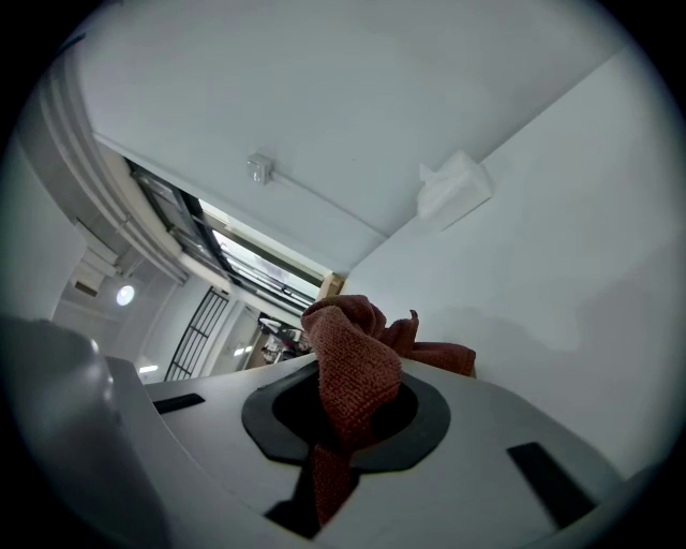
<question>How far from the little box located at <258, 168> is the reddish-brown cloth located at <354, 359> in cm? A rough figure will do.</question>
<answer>61</answer>
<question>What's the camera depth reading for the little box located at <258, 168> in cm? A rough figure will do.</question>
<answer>44</answer>
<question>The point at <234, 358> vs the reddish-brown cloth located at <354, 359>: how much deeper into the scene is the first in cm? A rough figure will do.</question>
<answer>364</answer>
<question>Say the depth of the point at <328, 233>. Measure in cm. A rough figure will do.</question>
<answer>63</answer>
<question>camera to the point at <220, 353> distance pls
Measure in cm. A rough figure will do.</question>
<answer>352</answer>
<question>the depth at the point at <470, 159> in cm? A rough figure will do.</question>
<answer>17</answer>
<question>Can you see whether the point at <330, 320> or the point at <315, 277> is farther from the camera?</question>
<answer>point at <315, 277></answer>
